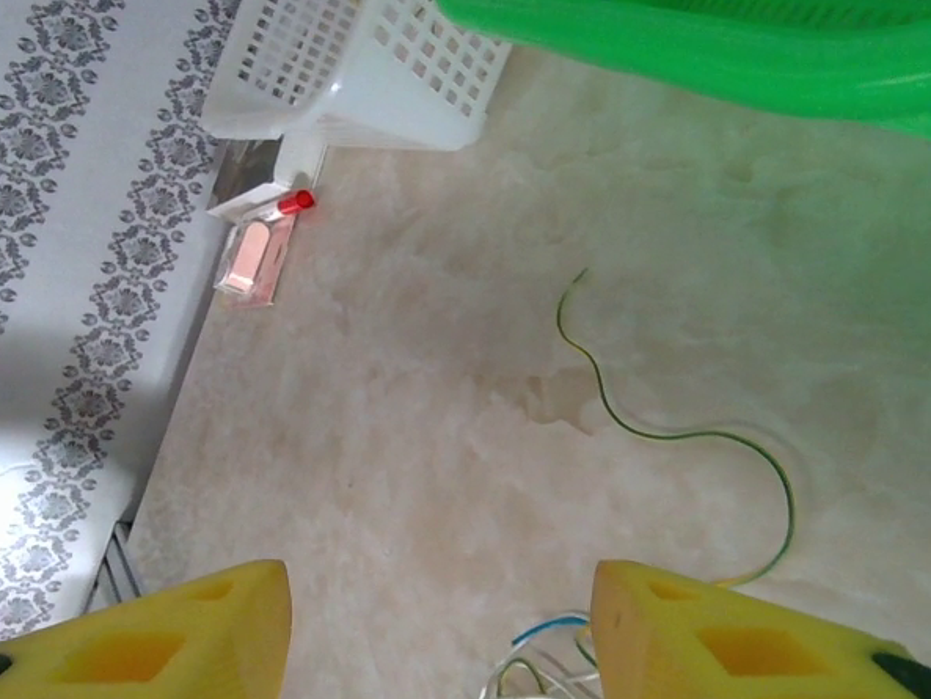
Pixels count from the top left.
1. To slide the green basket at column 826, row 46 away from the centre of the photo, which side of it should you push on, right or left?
left
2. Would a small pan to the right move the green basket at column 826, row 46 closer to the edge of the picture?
no
